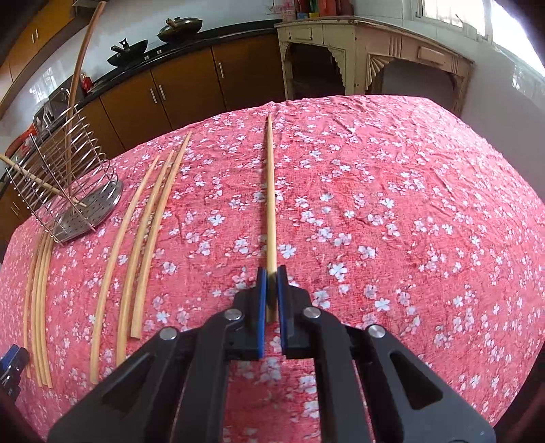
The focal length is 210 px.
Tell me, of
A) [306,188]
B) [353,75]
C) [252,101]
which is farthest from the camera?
[252,101]

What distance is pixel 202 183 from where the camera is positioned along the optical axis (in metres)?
0.19

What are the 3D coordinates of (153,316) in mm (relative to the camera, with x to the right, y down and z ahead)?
(-79, 63, 114)

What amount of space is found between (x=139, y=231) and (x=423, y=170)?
0.28 meters

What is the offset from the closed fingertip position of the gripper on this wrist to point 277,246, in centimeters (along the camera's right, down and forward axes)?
(0.3, -2.0, 0.9)

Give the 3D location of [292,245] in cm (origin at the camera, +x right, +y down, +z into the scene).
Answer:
(1.3, 1.5, 13.8)

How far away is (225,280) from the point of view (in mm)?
127

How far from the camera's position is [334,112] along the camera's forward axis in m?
0.26

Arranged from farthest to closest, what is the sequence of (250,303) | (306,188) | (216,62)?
(216,62) → (306,188) → (250,303)

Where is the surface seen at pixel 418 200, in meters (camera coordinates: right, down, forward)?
(0.128, -0.019, 0.150)

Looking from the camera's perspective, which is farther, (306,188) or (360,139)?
(360,139)

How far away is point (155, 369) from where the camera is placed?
4.7cm

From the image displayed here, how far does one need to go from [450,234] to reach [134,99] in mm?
1410

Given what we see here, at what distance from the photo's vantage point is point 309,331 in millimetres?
72

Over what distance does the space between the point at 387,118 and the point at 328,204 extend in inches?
8.39

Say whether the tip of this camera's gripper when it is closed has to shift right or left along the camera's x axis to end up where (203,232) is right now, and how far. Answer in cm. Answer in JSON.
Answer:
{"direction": "left", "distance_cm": 5.2}

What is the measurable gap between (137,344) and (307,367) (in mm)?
109

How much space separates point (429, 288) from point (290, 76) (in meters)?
1.27

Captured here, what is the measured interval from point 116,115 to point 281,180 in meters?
1.33

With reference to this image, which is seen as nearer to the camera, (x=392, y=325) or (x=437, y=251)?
(x=392, y=325)

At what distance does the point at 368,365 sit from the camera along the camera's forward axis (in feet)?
0.18

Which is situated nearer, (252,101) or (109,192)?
(109,192)

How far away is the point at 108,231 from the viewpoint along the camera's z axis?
0.17 metres

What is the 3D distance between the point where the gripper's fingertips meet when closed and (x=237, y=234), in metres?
0.04

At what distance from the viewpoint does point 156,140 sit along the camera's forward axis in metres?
0.27

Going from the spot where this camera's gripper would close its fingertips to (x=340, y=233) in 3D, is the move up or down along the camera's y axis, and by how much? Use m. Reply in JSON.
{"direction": "up", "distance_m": 0.029}

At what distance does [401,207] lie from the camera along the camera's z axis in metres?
0.15
